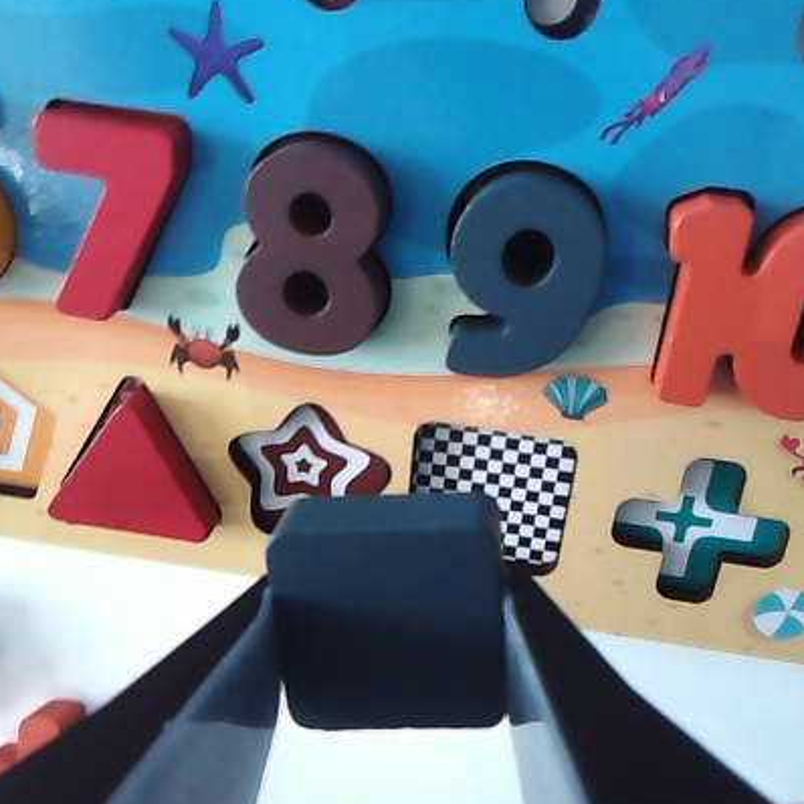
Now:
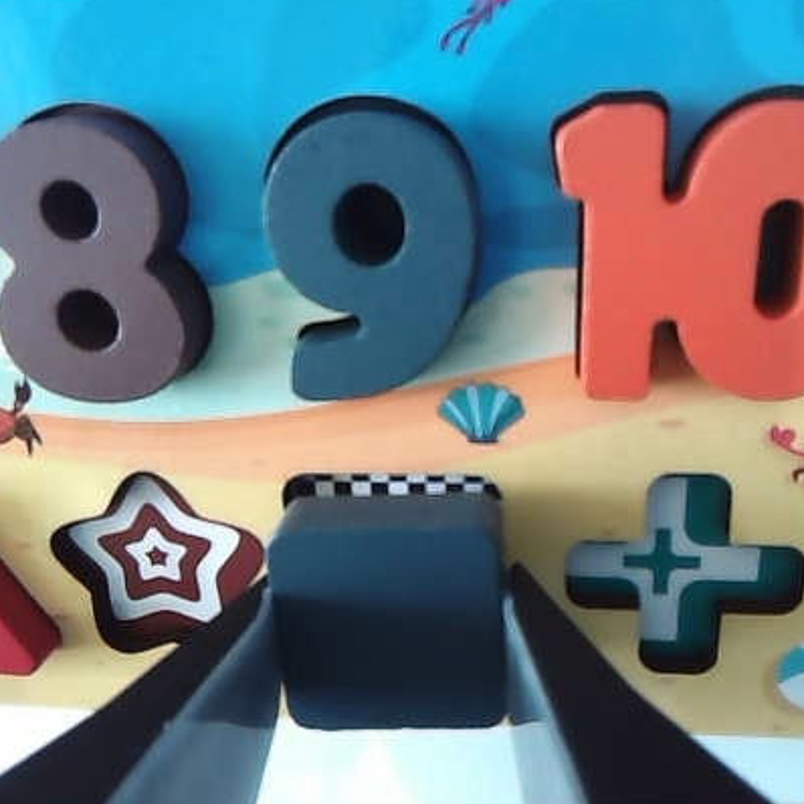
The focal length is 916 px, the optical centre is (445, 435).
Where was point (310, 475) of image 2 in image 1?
[435, 423]
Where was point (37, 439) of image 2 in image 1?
[236, 369]
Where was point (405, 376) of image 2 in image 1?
[530, 366]
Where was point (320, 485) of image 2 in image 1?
[440, 431]
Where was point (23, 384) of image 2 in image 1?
[234, 327]
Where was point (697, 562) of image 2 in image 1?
[710, 523]
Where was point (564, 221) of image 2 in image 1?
[664, 270]
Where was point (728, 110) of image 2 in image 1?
[795, 213]
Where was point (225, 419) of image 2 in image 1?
[383, 374]
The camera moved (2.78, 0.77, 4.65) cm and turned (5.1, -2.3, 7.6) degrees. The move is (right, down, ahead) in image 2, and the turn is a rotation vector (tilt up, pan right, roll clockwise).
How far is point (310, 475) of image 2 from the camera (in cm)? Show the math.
Same point in image 1: (435, 423)
Lens distortion: small
With the camera's turn undone = (435, 423) rotated by (-5.1, 2.3, -7.6) degrees = (476, 503)
Shift in x = 476 - 310 = 166 px
Pixels from centre = 476 - 445 = 31 px
Depth = (focal length * move right - pixels from centre * move ahead) / shift = (916 * 2.78 - 31 * 4.65) / 166 = (2546.48 - 144.15) / 166 = 2402.33 / 166 = 14.5 cm
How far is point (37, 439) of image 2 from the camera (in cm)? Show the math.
Same point in image 1: (236, 369)
Lens distortion: small
With the camera's turn undone = (236, 369) rotated by (-5.1, 2.3, -7.6) degrees = (273, 476)
Shift in x = 273 - 37 = 236 px
Pixels from centre = 273 - 445 = -172 px
Depth = (focal length * move right - pixels from centre * move ahead) / shift = (916 * 2.78 - (-172) * 4.65) / 236 = (2546.48 - (-799.8)) / 236 = 3346.28 / 236 = 14.2 cm
